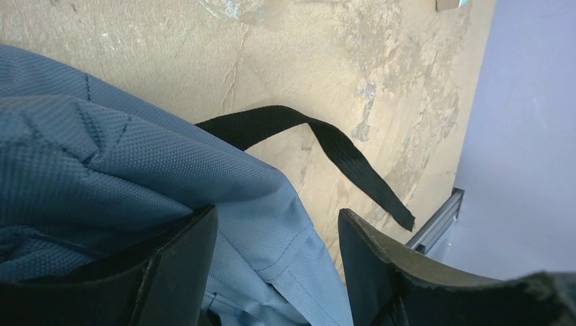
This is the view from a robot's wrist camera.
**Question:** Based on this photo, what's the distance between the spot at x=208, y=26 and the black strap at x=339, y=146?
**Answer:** 153 millimetres

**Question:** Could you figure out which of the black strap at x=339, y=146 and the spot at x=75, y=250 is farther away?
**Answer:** the black strap at x=339, y=146

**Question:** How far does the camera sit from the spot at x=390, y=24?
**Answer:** 264 millimetres

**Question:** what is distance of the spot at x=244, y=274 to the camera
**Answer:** 177 millimetres

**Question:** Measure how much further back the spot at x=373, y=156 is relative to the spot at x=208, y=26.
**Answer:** 166 millimetres

